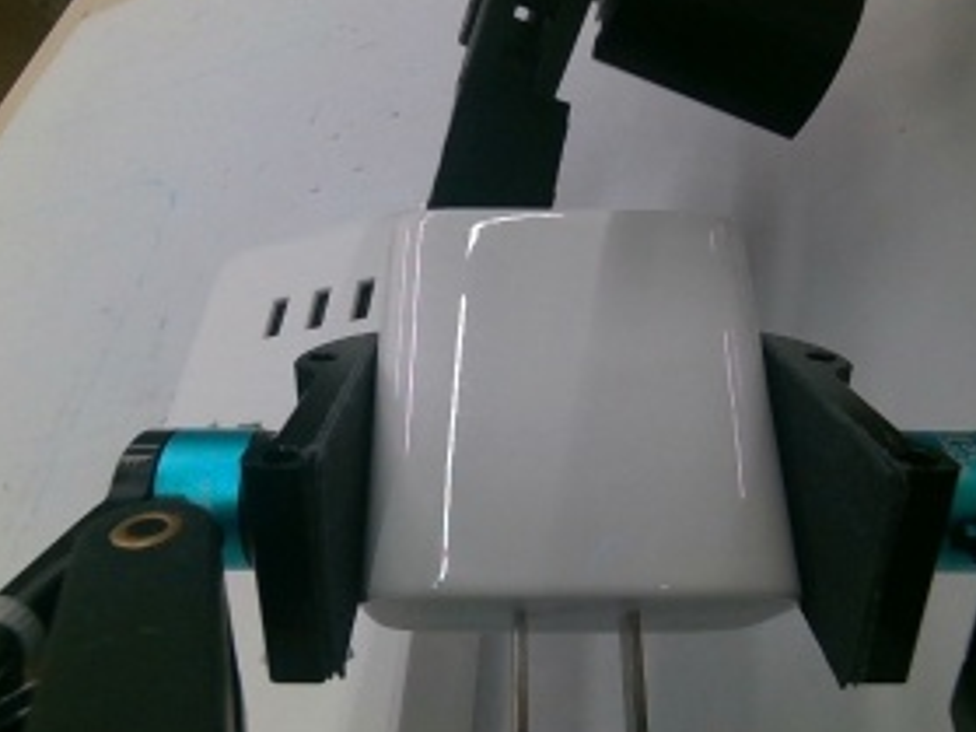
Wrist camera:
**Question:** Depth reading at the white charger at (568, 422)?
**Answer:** Maybe 7.8 centimetres.

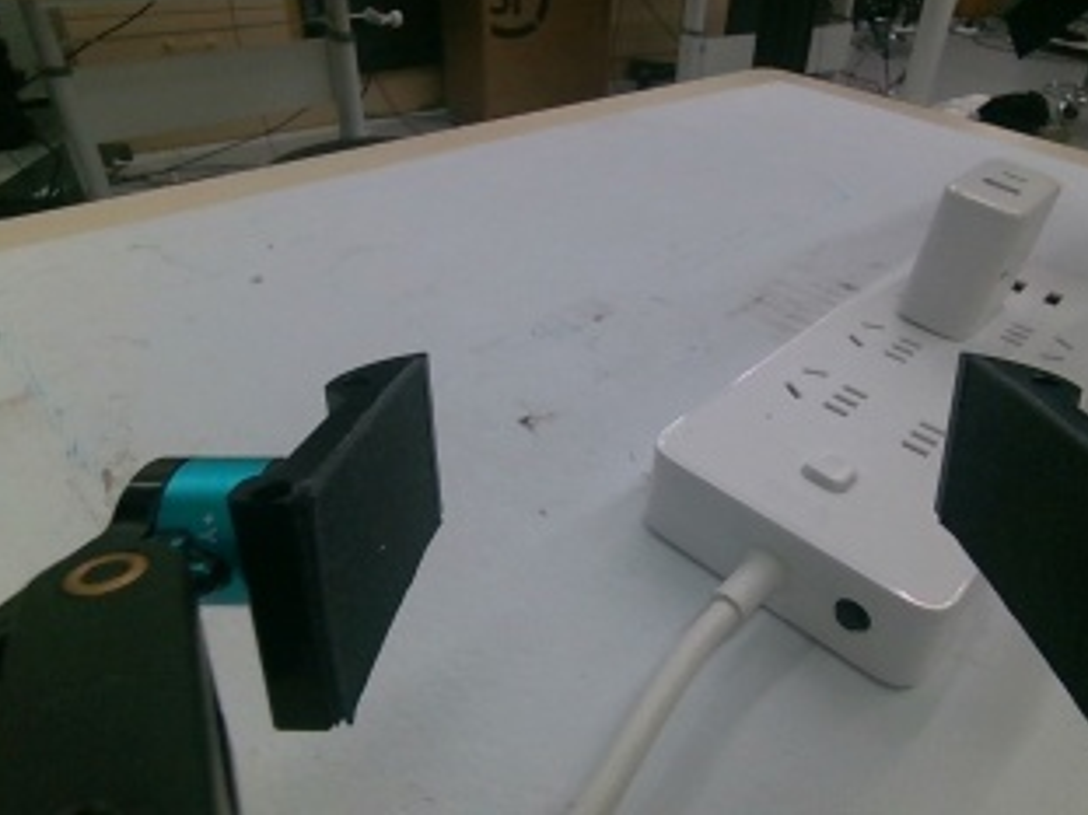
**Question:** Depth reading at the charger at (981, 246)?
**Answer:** Maybe 24.9 centimetres.

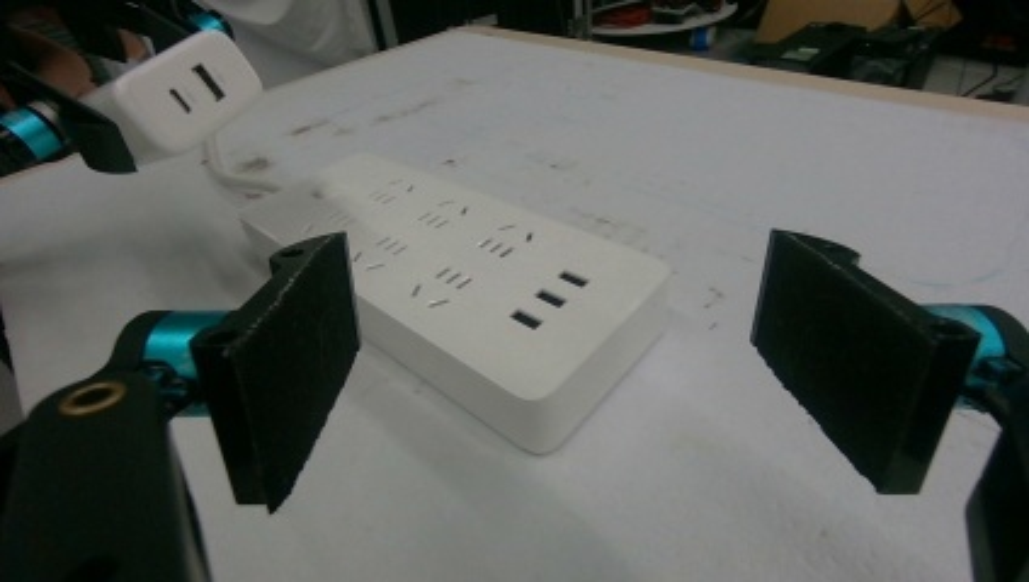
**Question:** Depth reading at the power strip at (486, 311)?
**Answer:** Maybe 19.6 centimetres.

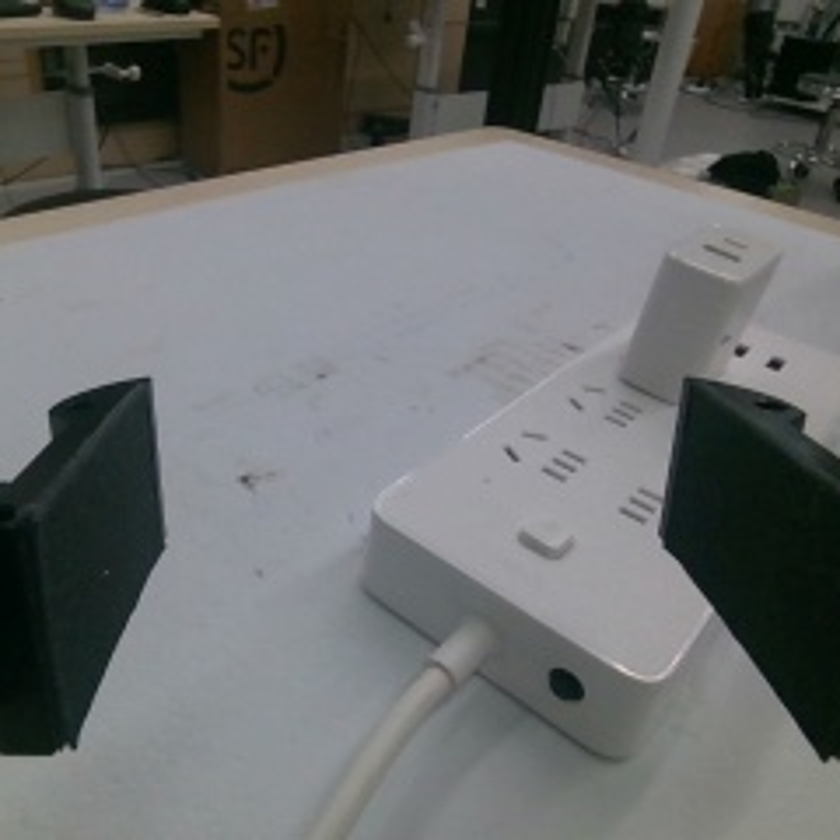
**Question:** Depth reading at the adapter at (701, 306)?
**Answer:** Maybe 25.0 centimetres.

